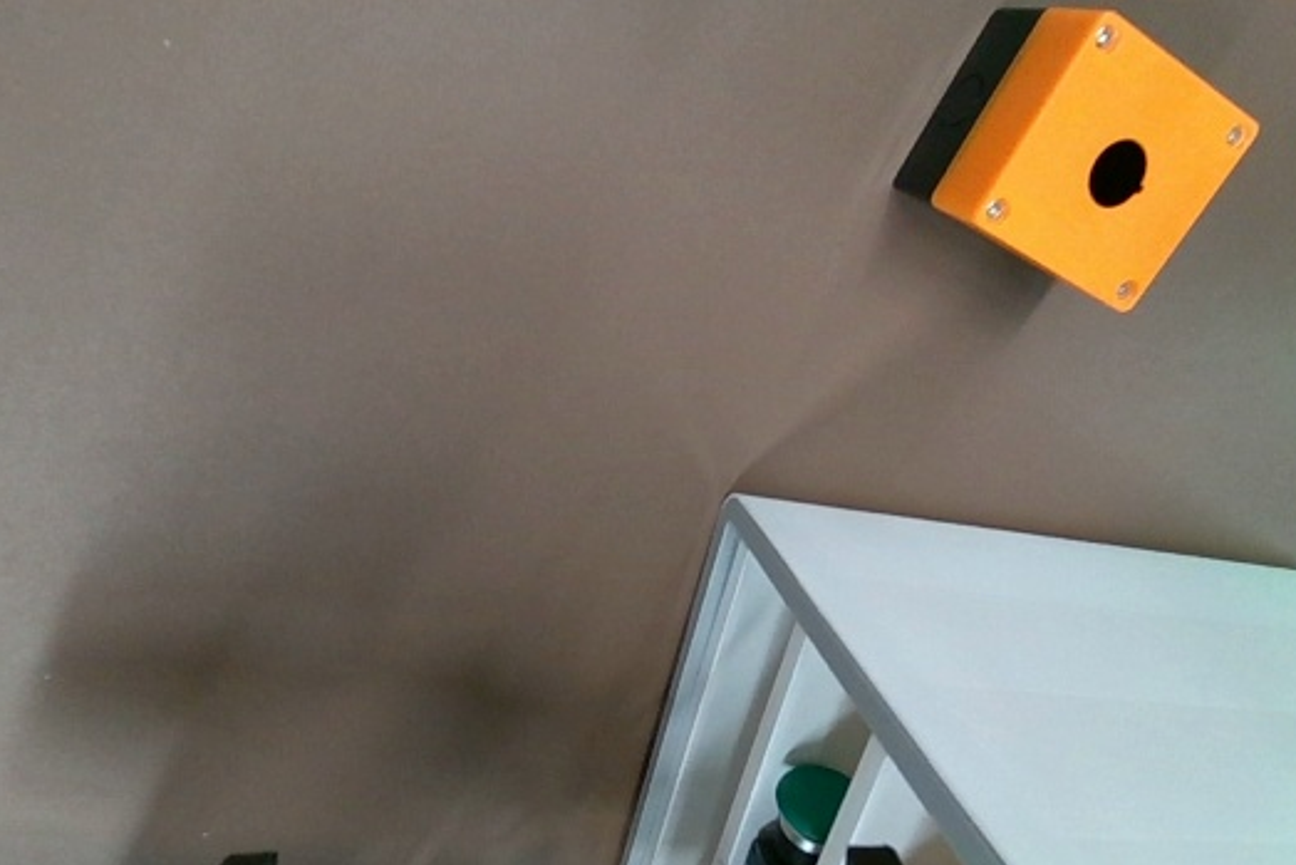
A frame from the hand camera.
0.2m wide hole, the orange box pass or not
yes

If you measured from the camera, would the green-capped button or the orange box be closer?
the orange box

